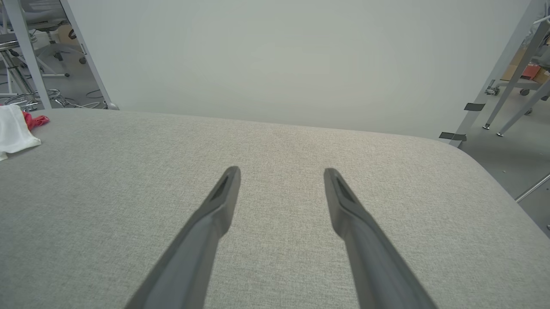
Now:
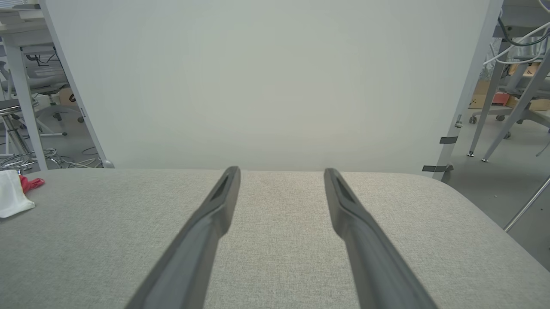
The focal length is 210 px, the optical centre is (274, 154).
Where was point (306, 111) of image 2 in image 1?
[326, 61]
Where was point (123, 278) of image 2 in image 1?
[136, 217]
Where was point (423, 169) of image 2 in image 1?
[441, 135]
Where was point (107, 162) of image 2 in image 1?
[112, 105]
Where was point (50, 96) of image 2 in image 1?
[48, 33]
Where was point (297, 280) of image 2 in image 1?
[310, 231]
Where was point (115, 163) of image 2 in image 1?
[121, 106]
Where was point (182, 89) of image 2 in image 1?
[190, 27]
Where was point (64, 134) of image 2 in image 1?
[67, 75]
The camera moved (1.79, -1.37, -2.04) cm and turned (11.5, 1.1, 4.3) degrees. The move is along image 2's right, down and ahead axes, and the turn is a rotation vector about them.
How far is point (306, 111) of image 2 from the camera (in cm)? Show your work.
In image 1: (326, 61)
Lens distortion: small
Without the rotation = (326, 61) rotated by (-11.5, -1.1, -4.3) degrees = (313, 105)
Disparity in x = 313 − 306 = 7 px, too small to triangulate
Estimated depth ≈ 60.3 cm
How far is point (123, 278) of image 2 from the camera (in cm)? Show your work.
In image 1: (136, 217)
Lens distortion: small
Without the rotation = (136, 217) rotated by (-11.5, -1.1, -4.3) degrees = (124, 280)
Disparity in y = 280 − 278 = 2 px, too small to triangulate
Estimated depth ≈ 24.4 cm
